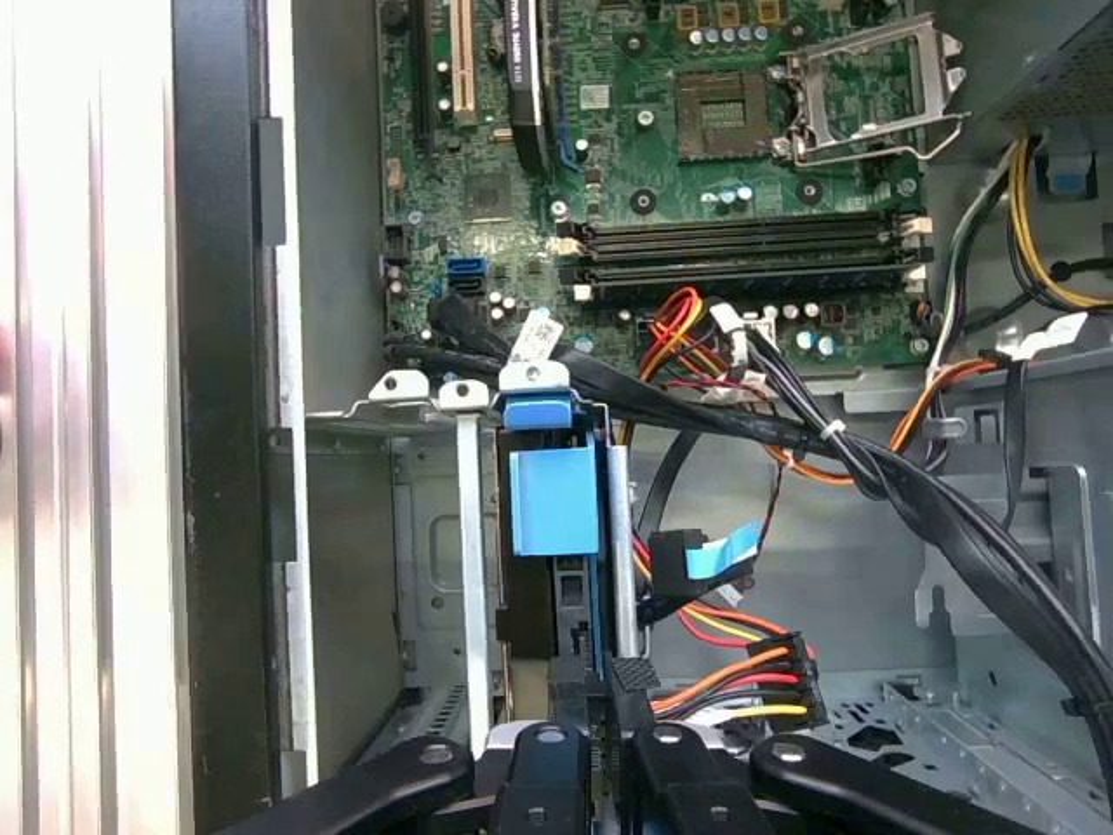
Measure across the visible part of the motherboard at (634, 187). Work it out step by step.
Physical size ≈ 24.3 cm
Edges: (385, 187), (920, 187)
Size in pixels = 920 - 385 = 535 px
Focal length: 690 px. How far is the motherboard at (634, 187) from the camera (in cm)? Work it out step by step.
Depth = focal length × physical size / size in pixels = 690 × 24.3 / 535 = 31.3 cm
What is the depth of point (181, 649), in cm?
33.9
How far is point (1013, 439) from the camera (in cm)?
23.4
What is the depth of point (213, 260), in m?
0.161
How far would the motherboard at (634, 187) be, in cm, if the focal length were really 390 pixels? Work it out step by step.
Depth = focal length × physical size / size in pixels = 390 × 24.3 / 535 = 17.7 cm
